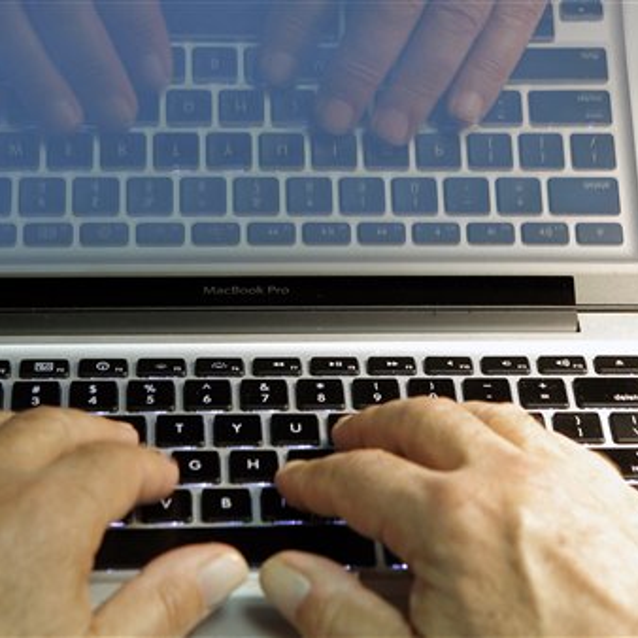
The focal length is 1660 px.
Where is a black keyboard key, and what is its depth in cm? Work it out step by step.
Location: (240, 538)
Opposite edges: (100, 546), (372, 542)
Size in the image = √((372 − 100)² + (546 − 542)²) = 272 px
Actual size ≈ 8.6 cm
Distance = focal length × actual size / size in the image = 1660 × 8.6 / 272 = 52.5 cm
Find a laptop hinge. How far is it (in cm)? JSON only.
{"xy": [248, 319], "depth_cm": 59.1}
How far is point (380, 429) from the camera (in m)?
0.53
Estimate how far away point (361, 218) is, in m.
0.59
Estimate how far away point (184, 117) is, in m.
0.58
